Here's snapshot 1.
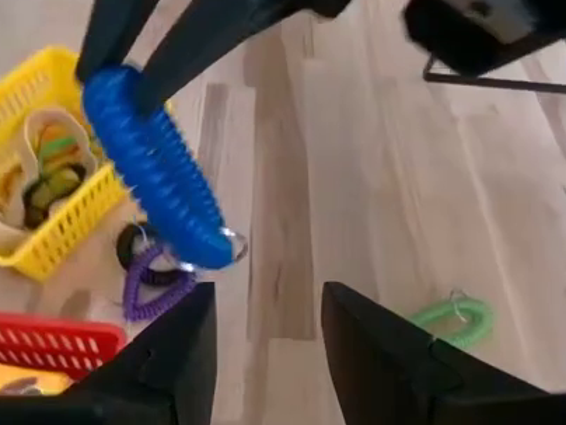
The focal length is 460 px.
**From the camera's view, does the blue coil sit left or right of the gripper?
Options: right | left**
left

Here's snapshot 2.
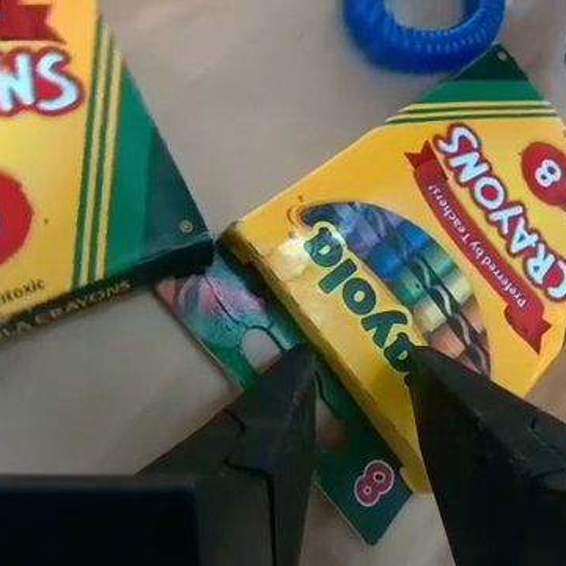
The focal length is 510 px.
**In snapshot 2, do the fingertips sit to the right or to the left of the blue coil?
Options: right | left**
left

